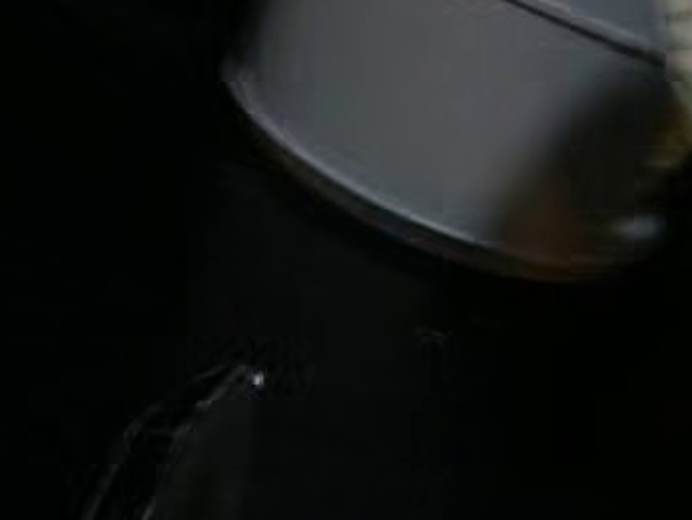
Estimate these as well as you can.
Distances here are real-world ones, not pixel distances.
**Question:** Measure point <322, 144> to point <226, 413>, straight line.
**Answer:** about 0.240 m

**Question:** What's the depth to point <322, 144>?
**Answer:** about 0.348 m

**Question:** Along the viewing direction, how far away is point <278, 315>?
**Answer:** about 0.269 m

**Question:** Depth ordering question: point <278, 104> in front of point <226, 413> relative to the camera? (yes/no)
**Answer:** no

**Question:** Order point <575, 156> and point <435, 447> by distance to the camera: which is closest?
**Answer:** point <435, 447>

